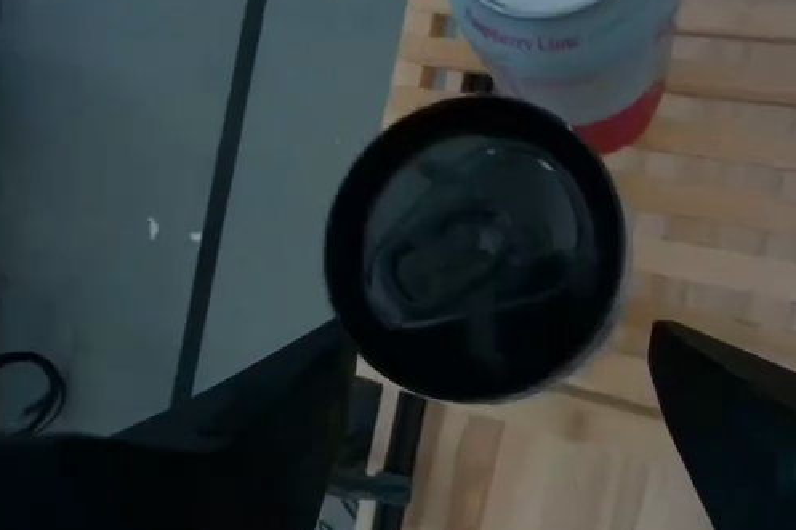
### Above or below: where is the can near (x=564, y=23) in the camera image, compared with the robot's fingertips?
Above.

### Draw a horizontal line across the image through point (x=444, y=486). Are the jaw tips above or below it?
Above.

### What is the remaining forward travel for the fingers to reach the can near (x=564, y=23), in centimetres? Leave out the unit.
4.1

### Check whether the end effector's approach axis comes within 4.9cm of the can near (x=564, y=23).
No.

